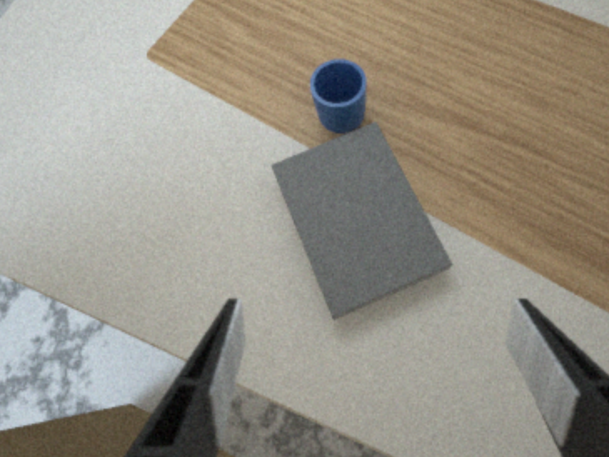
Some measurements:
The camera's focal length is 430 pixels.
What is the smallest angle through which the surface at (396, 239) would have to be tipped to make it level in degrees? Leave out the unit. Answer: 0
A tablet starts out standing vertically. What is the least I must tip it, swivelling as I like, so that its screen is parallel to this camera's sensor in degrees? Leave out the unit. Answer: 72
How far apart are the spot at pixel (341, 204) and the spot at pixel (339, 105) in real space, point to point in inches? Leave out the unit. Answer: 3
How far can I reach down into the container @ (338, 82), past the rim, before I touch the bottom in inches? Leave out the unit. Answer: 2
